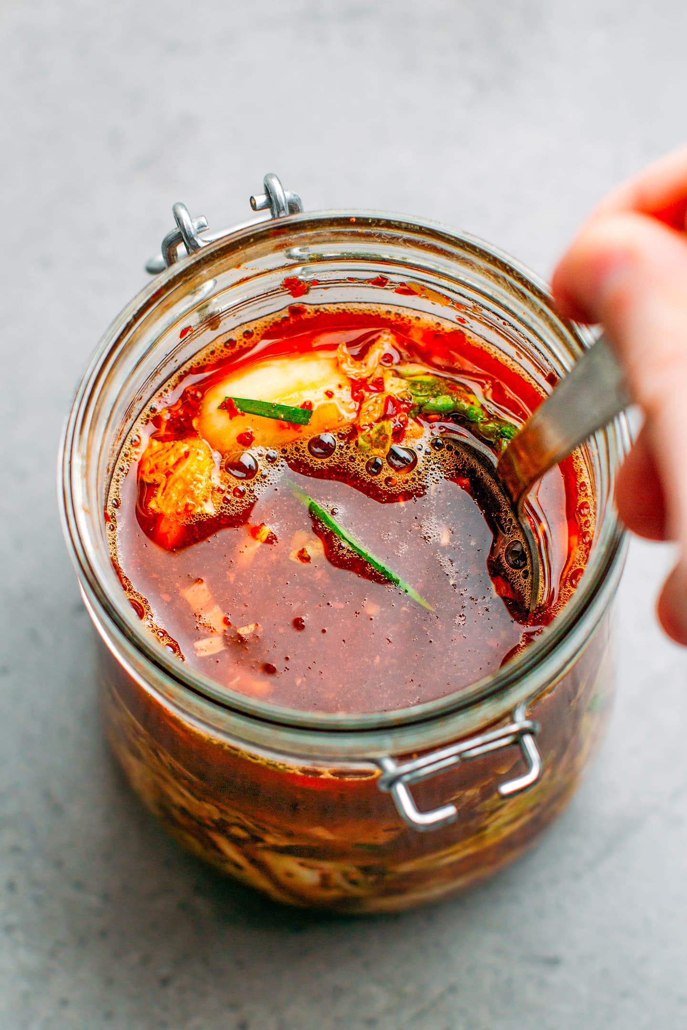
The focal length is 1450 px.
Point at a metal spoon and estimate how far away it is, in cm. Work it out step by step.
Location: (535, 459)
Endpoints: (491, 573), (600, 338)
Size in pixels = √((600 − 491)² + (573 − 338)²) = 259 px
True size ≈ 4.8 cm
Distance from the camera = focal length × true size / size in pixels = 1450 × 4.8 / 259 = 26.9 cm
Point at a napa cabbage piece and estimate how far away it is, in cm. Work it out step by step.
Location: (276, 389)
Endpoints: (193, 425), (348, 383)
Size in pixels = √((348 − 193)² + (425 − 383)²) = 161 px
True size ≈ 3.2 cm
Distance from the camera = focal length × true size / size in pixels = 1450 × 3.2 / 161 = 28.8 cm
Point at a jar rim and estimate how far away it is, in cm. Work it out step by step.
Location: (295, 717)
Endpoints: (97, 350), (579, 647)
Size in pixels = √((579 − 97)² + (647 − 350)²) = 566 px
True size ≈ 9.9 cm
Distance from the camera = focal length × true size / size in pixels = 1450 × 9.9 / 566 = 25.4 cm
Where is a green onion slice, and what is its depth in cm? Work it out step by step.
Location: (358, 546)
Endpoints: (289, 485), (432, 611)
Size in pixels = √((432 − 289)² + (611 − 485)²) = 191 px
True size ≈ 3.7 cm
Distance from the camera = focal length × true size / size in pixels = 1450 × 3.7 / 191 = 28.1 cm
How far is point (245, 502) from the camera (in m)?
0.284
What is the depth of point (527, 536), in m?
0.281
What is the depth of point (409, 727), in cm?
24.0
